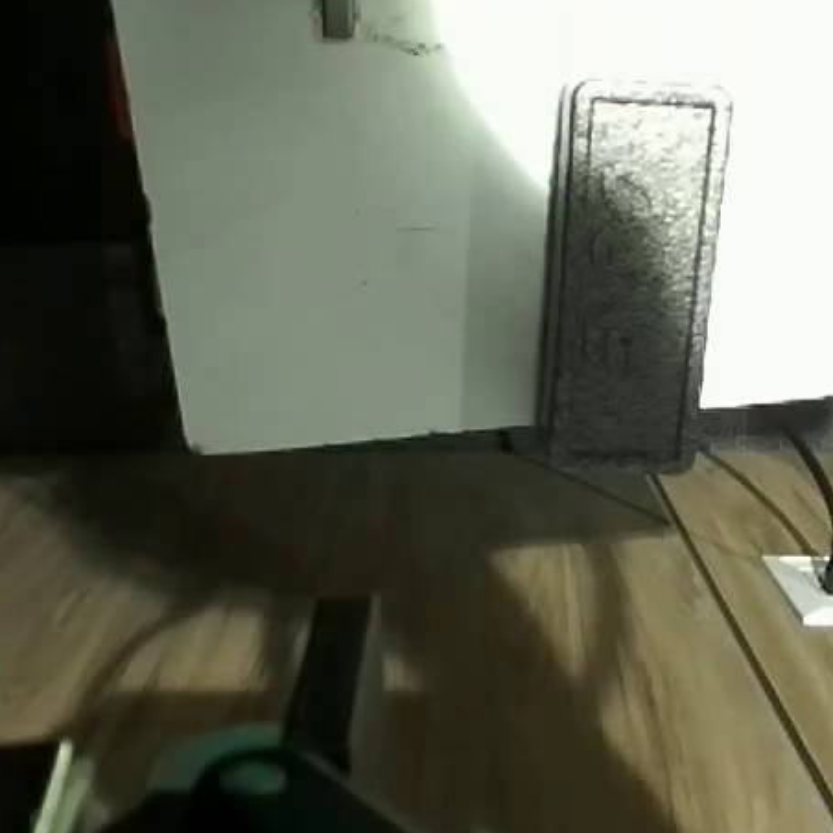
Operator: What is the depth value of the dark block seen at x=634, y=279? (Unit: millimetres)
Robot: The dark block seen at x=634, y=279 sits about 448 mm away.
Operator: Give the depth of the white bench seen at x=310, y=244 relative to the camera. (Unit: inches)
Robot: It's roughly 17.8 in from the lens.
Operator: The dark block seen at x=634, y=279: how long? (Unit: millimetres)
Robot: About 123 mm, I think.
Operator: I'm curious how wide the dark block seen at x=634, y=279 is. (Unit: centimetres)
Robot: About 5.5 cm.
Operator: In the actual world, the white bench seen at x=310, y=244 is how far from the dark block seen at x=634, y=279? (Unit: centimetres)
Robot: approx 10.9 cm
